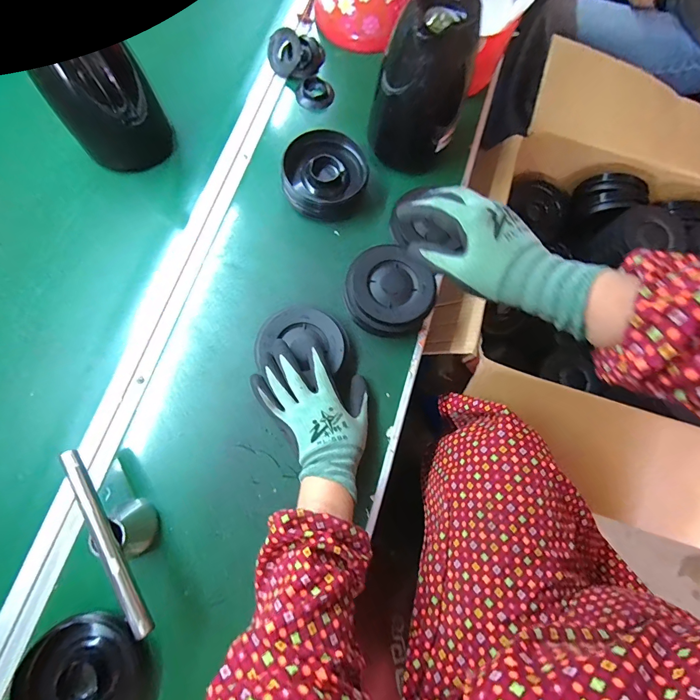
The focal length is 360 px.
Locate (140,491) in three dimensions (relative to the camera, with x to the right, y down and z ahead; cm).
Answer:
(-25.7, 17.4, 44.6)

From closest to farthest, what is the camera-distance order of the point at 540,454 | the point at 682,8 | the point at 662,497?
the point at 540,454, the point at 662,497, the point at 682,8

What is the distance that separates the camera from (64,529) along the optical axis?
0.43 meters

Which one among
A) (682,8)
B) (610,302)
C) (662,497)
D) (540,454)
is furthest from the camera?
(682,8)

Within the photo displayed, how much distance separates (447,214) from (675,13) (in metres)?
1.20

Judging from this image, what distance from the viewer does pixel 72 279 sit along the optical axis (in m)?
0.51

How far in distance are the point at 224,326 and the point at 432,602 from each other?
43.2cm

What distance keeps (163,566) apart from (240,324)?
0.31 meters

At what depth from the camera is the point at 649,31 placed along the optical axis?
0.94 meters

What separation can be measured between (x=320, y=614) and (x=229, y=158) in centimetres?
59.4

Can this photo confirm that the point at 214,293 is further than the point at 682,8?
No

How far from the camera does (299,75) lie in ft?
2.00

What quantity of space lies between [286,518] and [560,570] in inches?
12.11

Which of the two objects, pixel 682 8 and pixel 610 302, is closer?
pixel 610 302

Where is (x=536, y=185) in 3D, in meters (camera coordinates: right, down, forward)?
(0.381, -0.337, 0.744)

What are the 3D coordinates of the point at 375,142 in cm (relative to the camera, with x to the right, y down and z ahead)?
(4.0, -32.4, 56.7)

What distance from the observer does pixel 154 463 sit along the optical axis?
1.506 ft

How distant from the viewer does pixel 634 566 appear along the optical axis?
128.1cm

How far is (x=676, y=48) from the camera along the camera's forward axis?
92.8cm

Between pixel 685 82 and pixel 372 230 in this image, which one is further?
pixel 685 82

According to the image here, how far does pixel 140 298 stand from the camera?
1.680 ft

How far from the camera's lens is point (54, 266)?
20.30 inches

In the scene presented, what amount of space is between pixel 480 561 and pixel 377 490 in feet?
0.45
